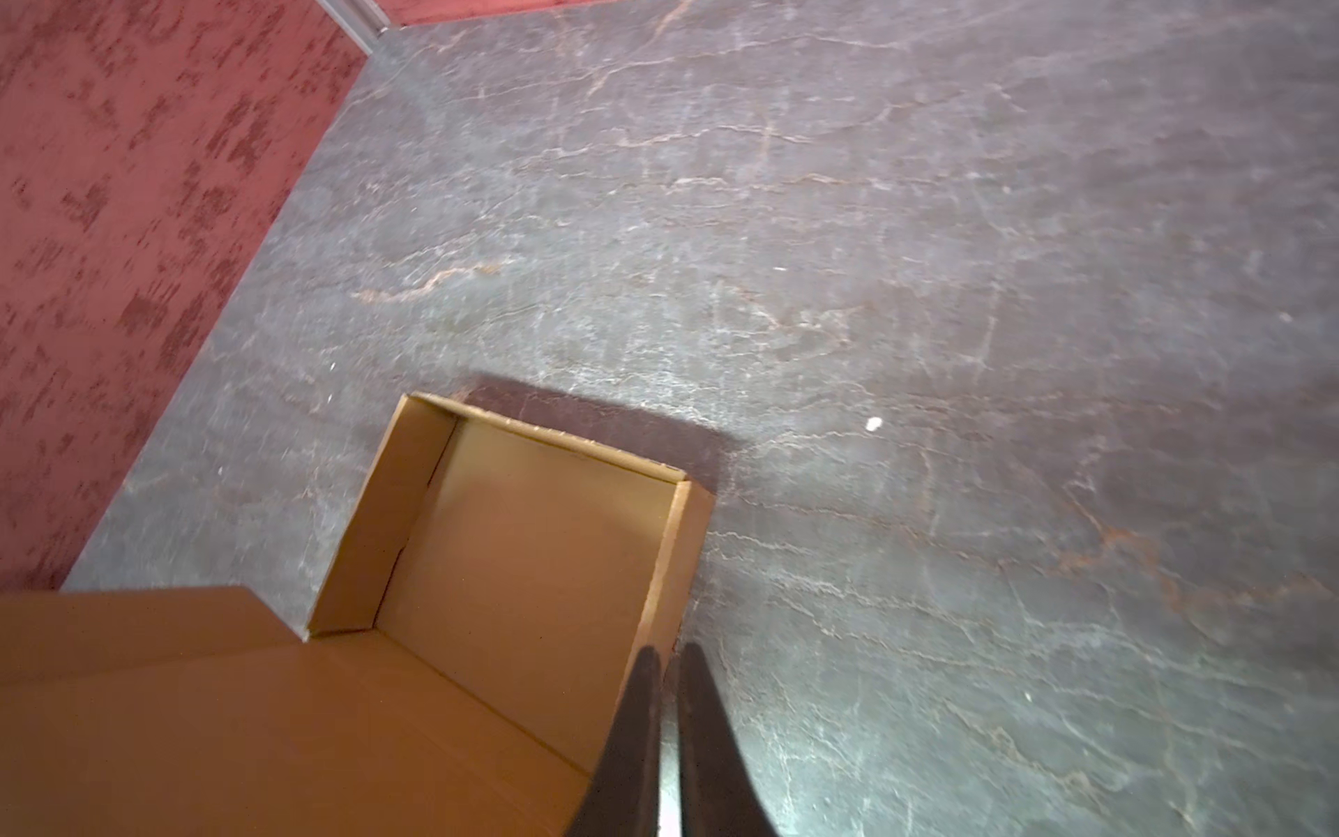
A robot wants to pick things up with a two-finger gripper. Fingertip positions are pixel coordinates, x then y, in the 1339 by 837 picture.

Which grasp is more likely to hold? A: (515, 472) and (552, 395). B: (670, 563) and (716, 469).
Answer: A

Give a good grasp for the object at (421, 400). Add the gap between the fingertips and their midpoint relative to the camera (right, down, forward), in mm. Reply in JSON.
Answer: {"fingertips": [[505, 398], [510, 456]], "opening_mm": 38, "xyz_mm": [-97, 13, 298]}

